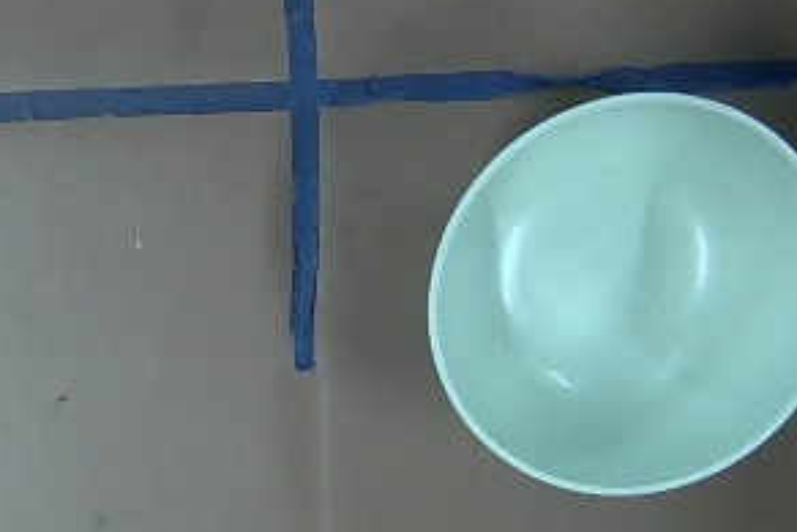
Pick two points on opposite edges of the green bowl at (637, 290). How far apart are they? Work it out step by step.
Physical size ≈ 13.0 cm
Edges: (635, 96), (635, 492)
Size in the image = 492 - 96 = 396 px
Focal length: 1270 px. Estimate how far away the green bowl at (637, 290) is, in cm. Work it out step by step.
Depth = focal length × physical size / size in the image = 1270 × 13.0 / 396 = 41.7 cm
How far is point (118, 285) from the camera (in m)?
0.457
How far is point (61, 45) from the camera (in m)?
0.433
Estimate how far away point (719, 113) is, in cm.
38.9
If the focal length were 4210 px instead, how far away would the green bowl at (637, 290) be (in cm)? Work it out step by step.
Depth = focal length × physical size / size in the image = 4210 × 13.0 / 396 = 138.2 cm
